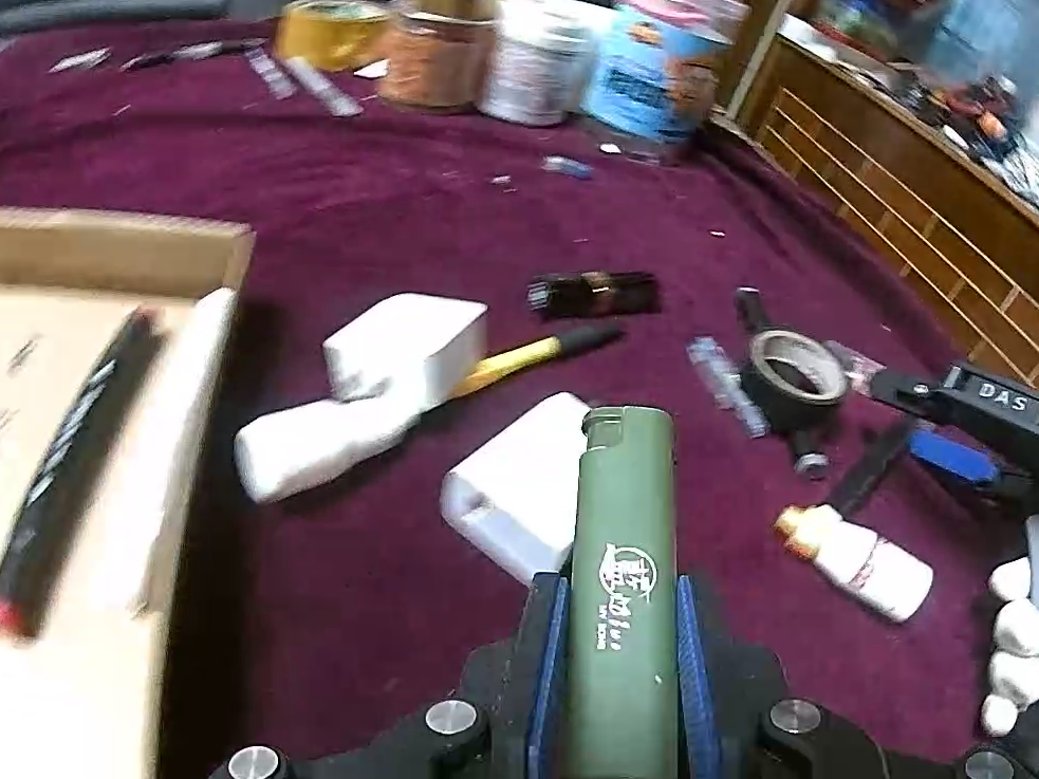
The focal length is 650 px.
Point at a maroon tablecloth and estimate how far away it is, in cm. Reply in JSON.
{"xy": [359, 561], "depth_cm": 19.5}
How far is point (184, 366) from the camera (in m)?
0.201
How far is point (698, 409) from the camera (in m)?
0.310
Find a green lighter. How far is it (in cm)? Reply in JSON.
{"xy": [624, 593], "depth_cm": 11.2}
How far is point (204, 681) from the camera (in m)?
0.146
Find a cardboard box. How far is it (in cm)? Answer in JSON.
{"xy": [85, 244], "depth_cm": 19.6}
